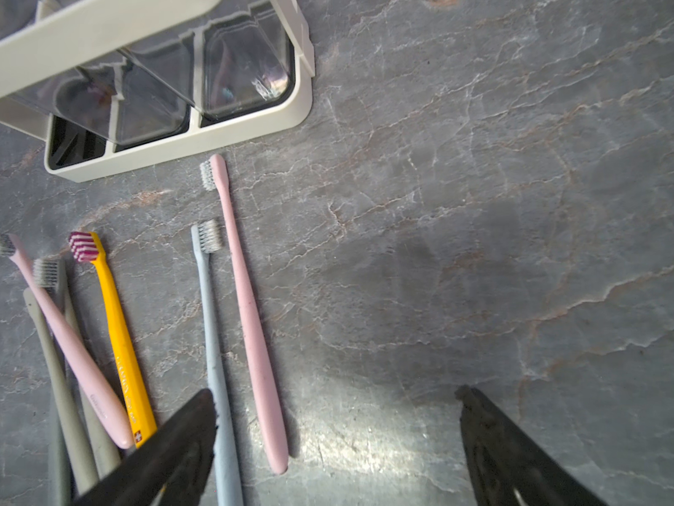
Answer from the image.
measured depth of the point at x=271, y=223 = 18.3 centimetres
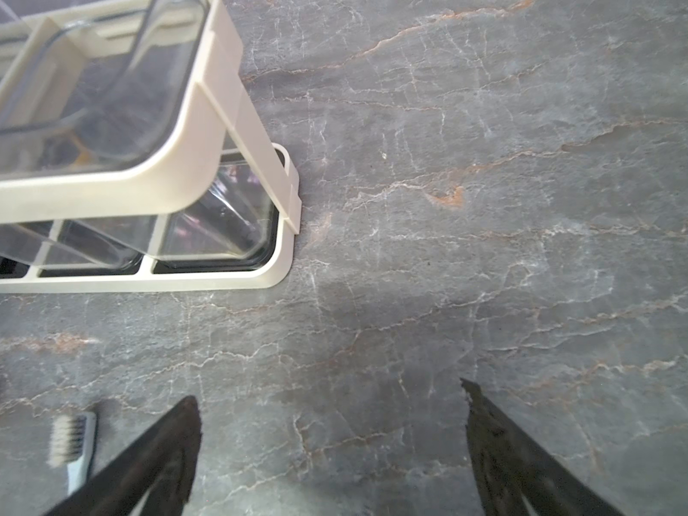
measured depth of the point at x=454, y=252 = 15.6 centimetres
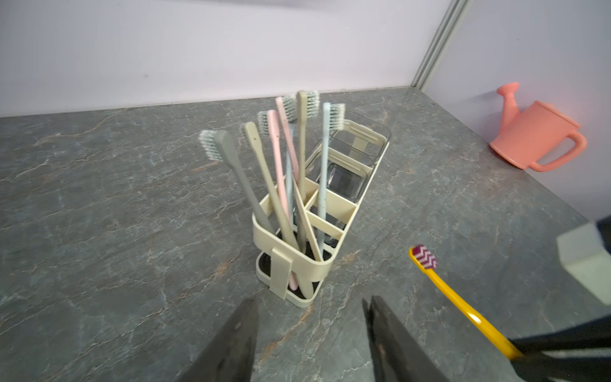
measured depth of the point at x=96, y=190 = 29.8 centimetres
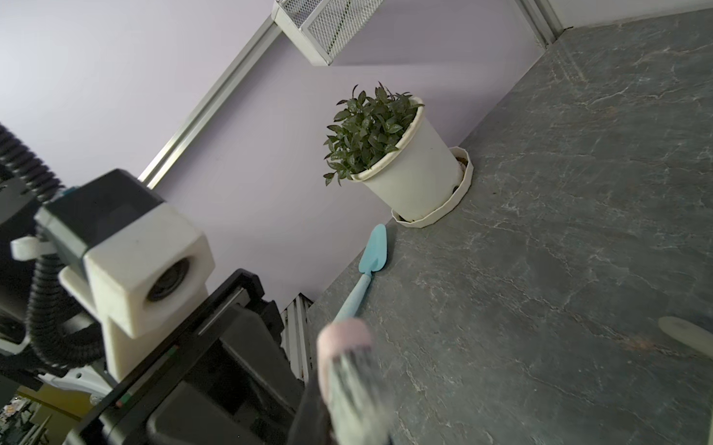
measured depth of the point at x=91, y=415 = 12.8 centimetres
